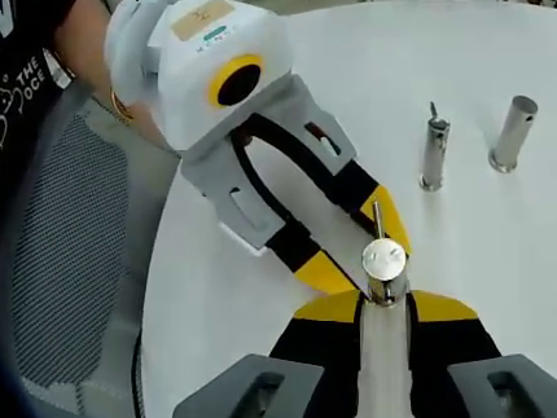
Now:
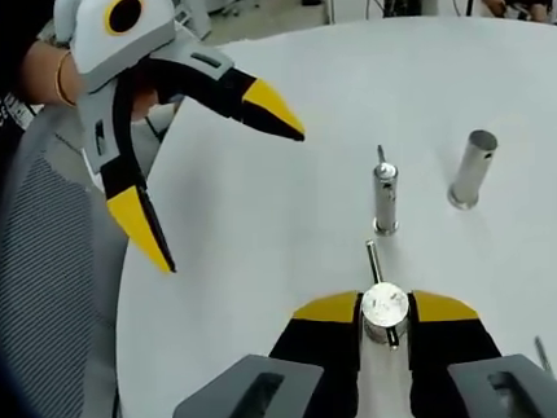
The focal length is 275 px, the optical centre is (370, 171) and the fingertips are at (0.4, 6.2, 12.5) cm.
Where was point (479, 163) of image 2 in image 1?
[521, 126]
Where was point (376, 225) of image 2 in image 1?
[422, 180]
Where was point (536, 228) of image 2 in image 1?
out of view
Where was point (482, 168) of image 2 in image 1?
[523, 132]
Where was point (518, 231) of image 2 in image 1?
[552, 198]
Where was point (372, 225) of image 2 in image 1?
[419, 179]
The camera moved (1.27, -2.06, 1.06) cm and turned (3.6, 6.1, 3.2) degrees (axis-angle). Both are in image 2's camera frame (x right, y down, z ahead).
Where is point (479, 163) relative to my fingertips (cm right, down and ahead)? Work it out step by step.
In image 1: (521, 126)
Lens distortion: too large to triangulate
Depth ~ 16.9 cm
Right of the camera ~ 7.1 cm
Down from the camera ~ -0.5 cm
Offset = (right, down, depth) - fingertips = (7.1, -0.5, 16.9) - (0.4, 6.2, 12.5) = (6.7, -6.7, 4.4) cm
Between the fingers? no
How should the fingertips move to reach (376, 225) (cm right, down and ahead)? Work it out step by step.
In image 1: (422, 180)
Lens distortion: small
With the camera's turn undone = (422, 180) rotated by (-3.6, -6.1, -3.2) degrees = (393, 195)
Parallax in y = 195 - 225 = -30 px
Pixels from centre = 195 - 171 = 24 px
Depth = (focal length * move down - pixels from centre * move ahead) / parallax = (275 * (-2.06) - 24 * 1.06) / (-30) = (-566.5 - 25.44) / (-30) = -591.94 / (-30) = 19.7 cm
Right of the camera = (x - centre x) * depth / focal length = (376 - 370) * 19.7 / 275 = 0.4 cm
Down from the camera = (y - centre y) * depth / focal length = (225 - 171) * 19.7 / 275 = 3.9 cm
Offset = (right, down, depth) - fingertips = (0.4, 3.9, 19.7) - (0.4, 6.2, 12.5) = (0.0, -2.3, 7.2) cm
Between the fingers? no
